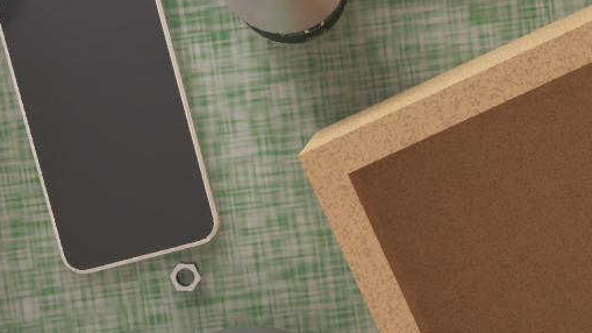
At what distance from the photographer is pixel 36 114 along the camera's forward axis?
45.6 cm

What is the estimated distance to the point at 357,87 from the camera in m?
0.457

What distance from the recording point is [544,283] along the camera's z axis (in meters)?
0.456

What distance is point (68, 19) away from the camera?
452 millimetres

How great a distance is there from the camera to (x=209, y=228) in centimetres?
45.6

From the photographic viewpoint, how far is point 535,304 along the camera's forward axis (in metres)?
0.457

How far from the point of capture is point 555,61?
0.772 feet

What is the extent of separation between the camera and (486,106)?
0.777 ft
